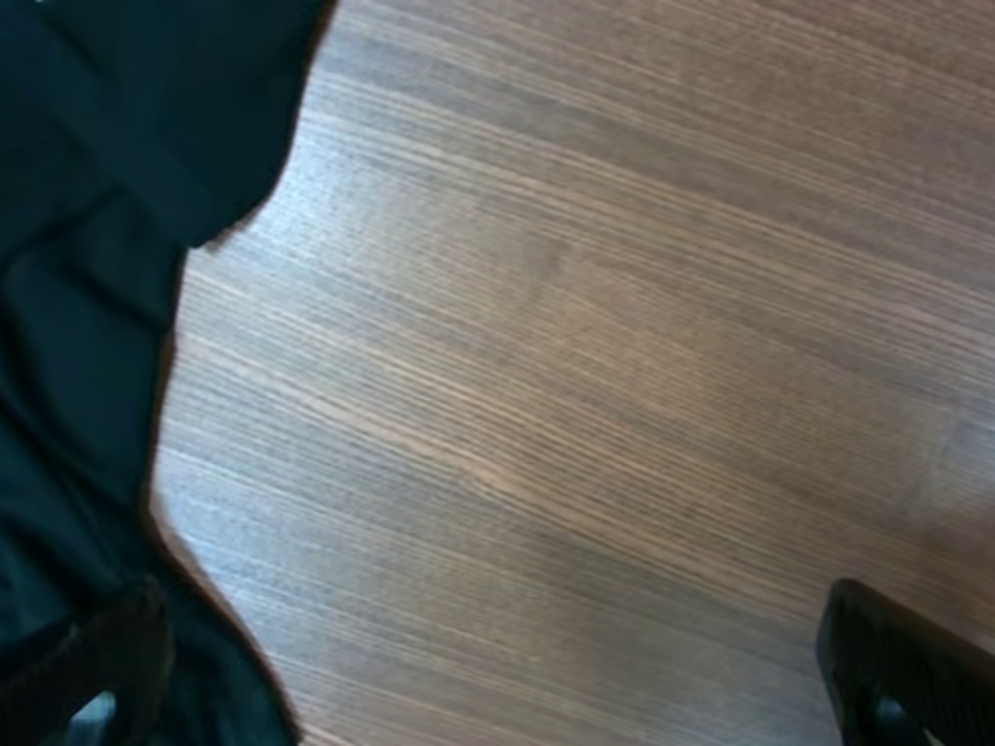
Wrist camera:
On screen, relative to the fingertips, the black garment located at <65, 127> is higher.
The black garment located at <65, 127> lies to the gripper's left.
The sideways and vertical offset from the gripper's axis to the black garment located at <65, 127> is 155 millimeters left and 47 millimeters up.
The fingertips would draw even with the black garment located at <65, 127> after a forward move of 181 millimeters.
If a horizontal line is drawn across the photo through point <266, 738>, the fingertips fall above it.
